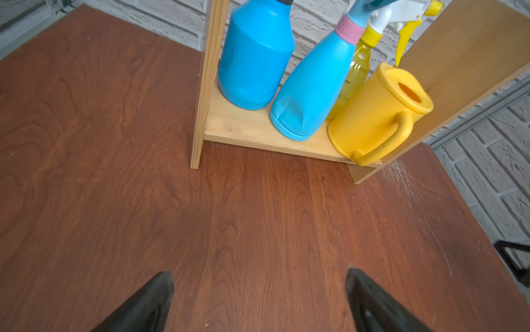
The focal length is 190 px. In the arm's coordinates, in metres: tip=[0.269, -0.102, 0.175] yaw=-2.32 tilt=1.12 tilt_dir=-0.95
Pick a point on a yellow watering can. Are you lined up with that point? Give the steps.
Yellow watering can: pixel (368, 129)
Going straight down, the gripper lands at: (209, 296)
Offset right in the picture ~ 0.188 m
Offset up in the picture ~ 0.198 m
Picture right, in the arm's axes = (cos(yaw), sin(yaw)) = (cos(-2.32), sin(-2.32)) = (-0.681, -0.732)
Picture up, in the arm's axes = (-sin(yaw), cos(yaw)) = (0.732, -0.681)
Move = offset right * picture right + offset up * picture up = 0.188 * (-0.681, -0.732) + 0.198 * (0.732, -0.681) = (0.017, -0.272) m
Target = tip + move = (0.269, -0.102) + (0.017, -0.272) = (0.286, -0.374) m
Length of the move = sqrt(0.017**2 + (-0.272)**2) = 0.273 m
Lined up (within 0.02 m)? 0.273 >= 0.02, so no
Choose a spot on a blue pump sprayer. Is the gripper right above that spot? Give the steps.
Blue pump sprayer: pixel (308, 93)
Going straight down, the gripper lands at: (209, 296)
Offset right in the picture ~ 0.073 m
Offset up in the picture ~ 0.206 m
Picture right, in the arm's axes = (cos(yaw), sin(yaw)) = (cos(-2.32), sin(-2.32)) = (-0.681, -0.732)
Picture up, in the arm's axes = (-sin(yaw), cos(yaw)) = (0.732, -0.681)
Move = offset right * picture right + offset up * picture up = 0.073 * (-0.681, -0.732) + 0.206 * (0.732, -0.681) = (0.101, -0.194) m
Target = tip + move = (0.269, -0.102) + (0.101, -0.194) = (0.370, -0.296) m
Length of the move = sqrt(0.101**2 + (-0.194)**2) = 0.219 m
Lined up (within 0.02 m)? 0.219 >= 0.02, so no
